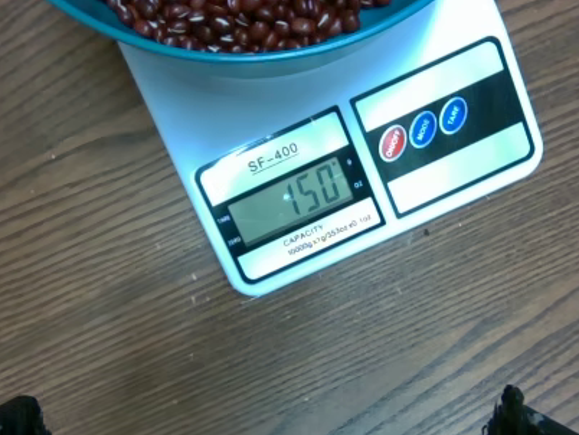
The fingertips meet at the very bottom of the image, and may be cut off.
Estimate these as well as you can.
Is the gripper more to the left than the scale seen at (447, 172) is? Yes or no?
yes
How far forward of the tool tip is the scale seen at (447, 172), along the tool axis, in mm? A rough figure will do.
Roughly 132 millimetres ahead of the tips.
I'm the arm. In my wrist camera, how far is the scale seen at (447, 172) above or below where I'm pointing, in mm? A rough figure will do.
You need 16 millimetres up.
